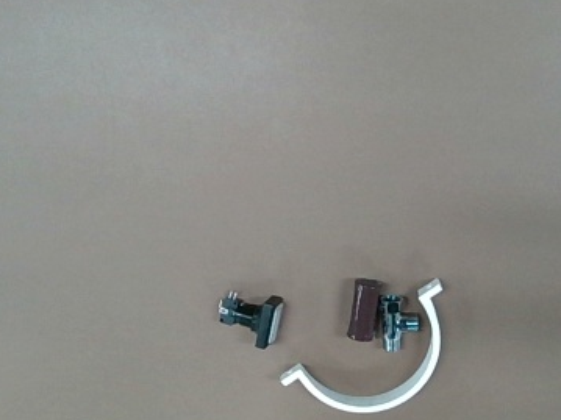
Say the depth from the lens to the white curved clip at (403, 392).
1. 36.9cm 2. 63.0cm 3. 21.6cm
2

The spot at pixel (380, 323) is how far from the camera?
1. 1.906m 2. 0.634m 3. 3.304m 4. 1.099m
2

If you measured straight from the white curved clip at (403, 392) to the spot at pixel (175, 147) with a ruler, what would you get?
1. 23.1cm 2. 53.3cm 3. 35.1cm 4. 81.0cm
3

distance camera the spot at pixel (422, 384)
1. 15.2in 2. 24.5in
2

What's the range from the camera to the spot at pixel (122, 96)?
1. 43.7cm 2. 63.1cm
2

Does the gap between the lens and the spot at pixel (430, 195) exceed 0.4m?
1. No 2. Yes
2

